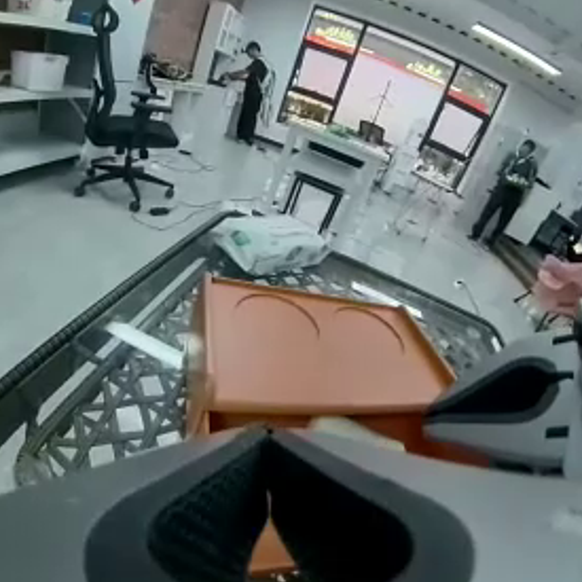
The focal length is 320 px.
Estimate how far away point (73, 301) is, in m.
1.220
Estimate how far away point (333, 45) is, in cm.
451.9
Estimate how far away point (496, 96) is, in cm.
405.1
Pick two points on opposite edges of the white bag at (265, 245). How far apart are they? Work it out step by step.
True size ~ 19.6 cm
Opposite edges: (214, 245), (329, 245)
Size in pixels = 329 - 214 = 115 px
